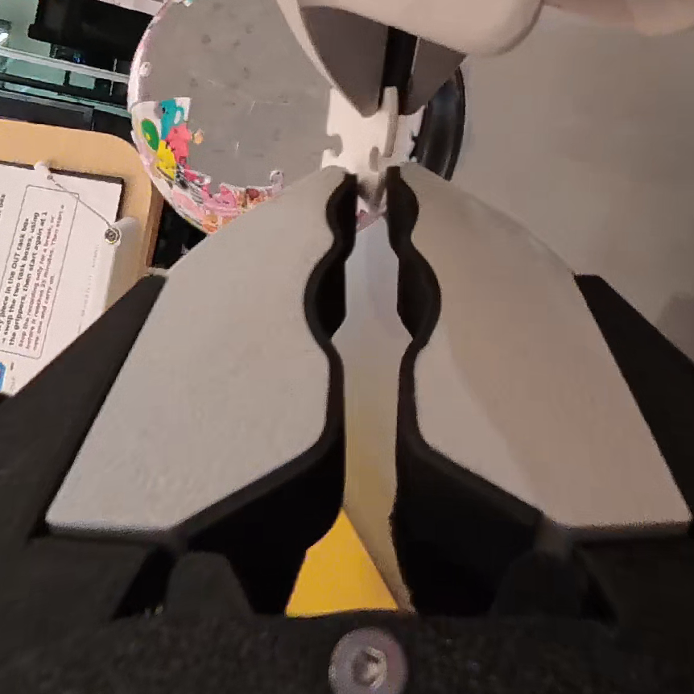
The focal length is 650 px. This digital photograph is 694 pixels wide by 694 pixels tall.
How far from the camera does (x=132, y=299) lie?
0.093 metres

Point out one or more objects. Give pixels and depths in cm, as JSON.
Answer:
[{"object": "half-built ball", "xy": [230, 108], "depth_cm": 23.2}]

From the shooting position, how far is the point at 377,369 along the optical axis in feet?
1.097

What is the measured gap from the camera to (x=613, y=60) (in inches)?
7.17

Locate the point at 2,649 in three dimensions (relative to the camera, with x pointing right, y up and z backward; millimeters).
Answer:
(-28, -24, -61)

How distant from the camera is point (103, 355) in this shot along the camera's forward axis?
8.5 cm

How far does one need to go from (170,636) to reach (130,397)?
30 millimetres

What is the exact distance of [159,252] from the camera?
260.1cm

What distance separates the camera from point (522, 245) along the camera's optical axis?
3.88 inches

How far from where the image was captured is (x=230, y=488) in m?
0.071

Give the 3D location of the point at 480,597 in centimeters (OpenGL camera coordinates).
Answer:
(4.4, -7.8, -23.2)

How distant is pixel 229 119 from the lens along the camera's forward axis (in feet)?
0.766
